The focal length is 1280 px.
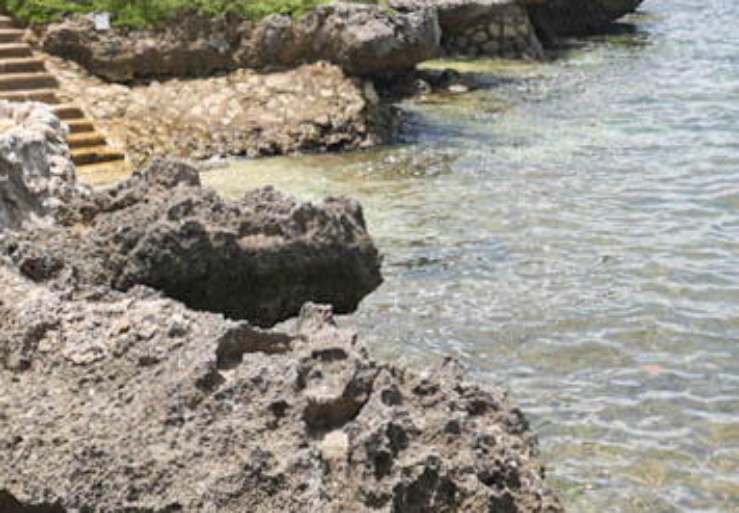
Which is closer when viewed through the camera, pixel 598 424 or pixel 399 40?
pixel 598 424

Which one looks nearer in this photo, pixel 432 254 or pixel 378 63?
pixel 432 254

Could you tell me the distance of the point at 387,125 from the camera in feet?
64.3

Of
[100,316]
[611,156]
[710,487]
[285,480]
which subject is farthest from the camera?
[611,156]

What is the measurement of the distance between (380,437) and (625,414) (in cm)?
416

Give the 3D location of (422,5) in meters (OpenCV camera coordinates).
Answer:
(0.93, -4.47, 23.19)

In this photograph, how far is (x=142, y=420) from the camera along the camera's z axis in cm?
538

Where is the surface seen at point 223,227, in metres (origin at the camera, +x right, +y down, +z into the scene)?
(-1.06, -0.21, 9.28)

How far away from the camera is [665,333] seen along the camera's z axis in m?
10.3

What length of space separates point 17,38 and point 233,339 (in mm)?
13964

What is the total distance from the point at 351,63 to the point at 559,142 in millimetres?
3376

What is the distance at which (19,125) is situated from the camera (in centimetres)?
1006

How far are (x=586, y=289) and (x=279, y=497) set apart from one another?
725 centimetres

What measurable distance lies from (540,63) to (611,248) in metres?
17.4

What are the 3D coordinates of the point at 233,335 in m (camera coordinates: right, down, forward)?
(-0.62, 0.36, 5.79)

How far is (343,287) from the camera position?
10374mm

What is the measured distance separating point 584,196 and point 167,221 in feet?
26.7

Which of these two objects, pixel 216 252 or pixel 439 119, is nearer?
pixel 216 252

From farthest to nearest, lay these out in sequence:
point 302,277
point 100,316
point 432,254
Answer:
point 432,254 > point 302,277 > point 100,316

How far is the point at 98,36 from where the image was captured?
18614mm

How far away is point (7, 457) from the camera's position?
5434 millimetres

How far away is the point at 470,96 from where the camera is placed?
24201 mm

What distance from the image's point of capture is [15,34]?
60.9 ft
